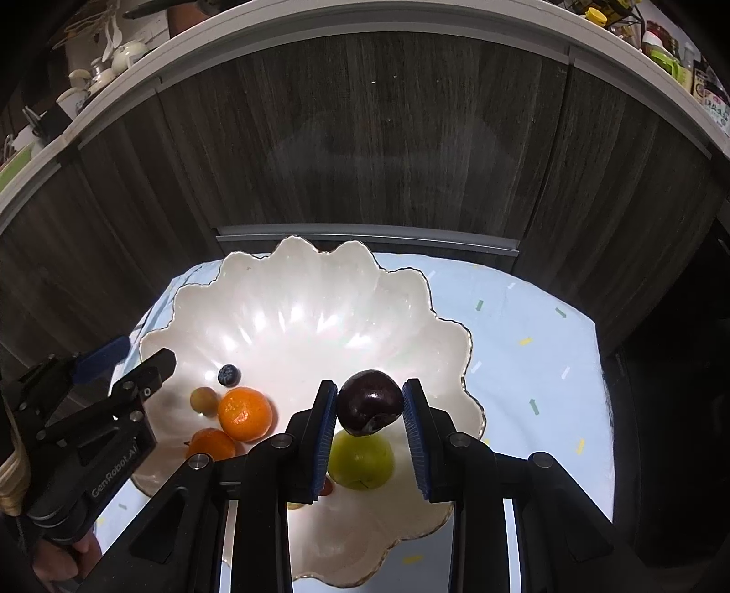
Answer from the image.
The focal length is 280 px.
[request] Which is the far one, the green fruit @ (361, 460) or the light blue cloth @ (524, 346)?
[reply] the light blue cloth
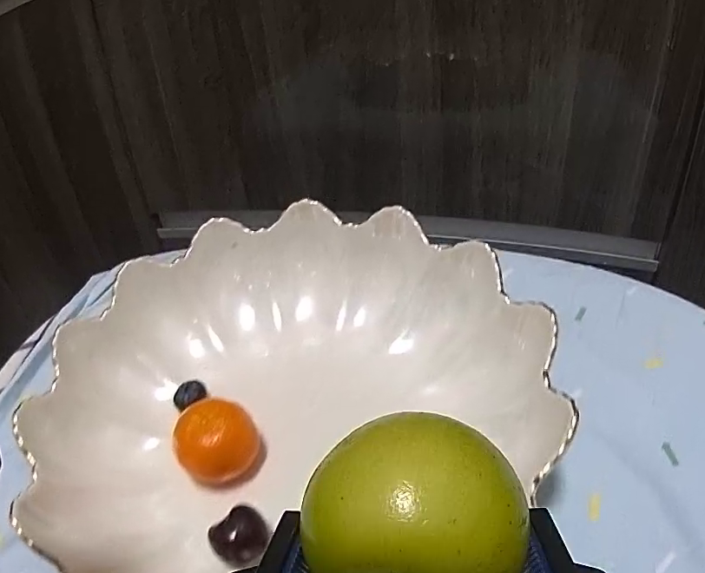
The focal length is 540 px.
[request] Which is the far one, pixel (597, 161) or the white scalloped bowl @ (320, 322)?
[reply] pixel (597, 161)
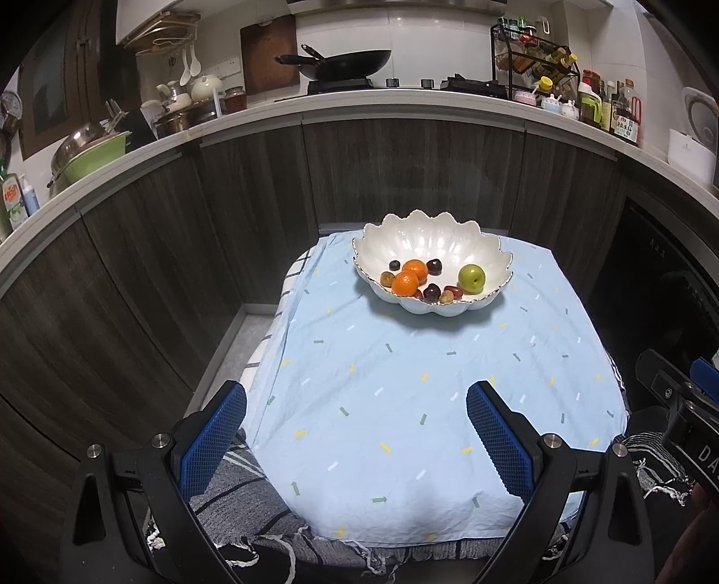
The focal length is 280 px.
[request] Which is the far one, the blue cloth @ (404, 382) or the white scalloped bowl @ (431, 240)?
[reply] the white scalloped bowl
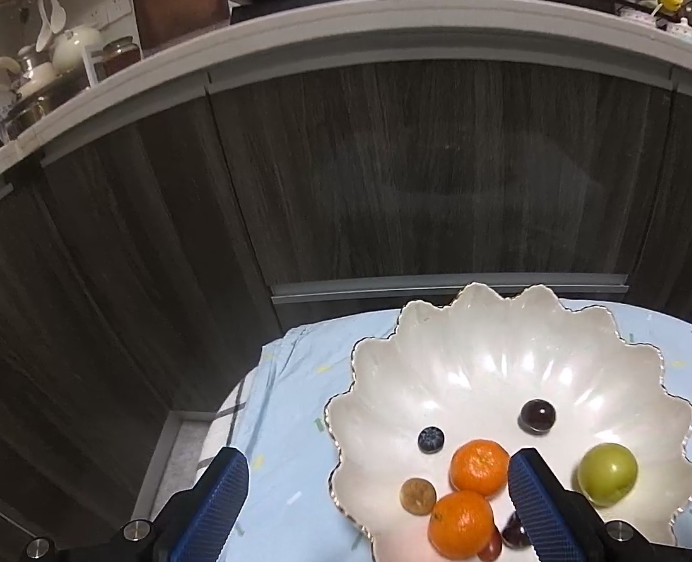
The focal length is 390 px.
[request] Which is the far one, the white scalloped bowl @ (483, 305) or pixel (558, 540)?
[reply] the white scalloped bowl @ (483, 305)
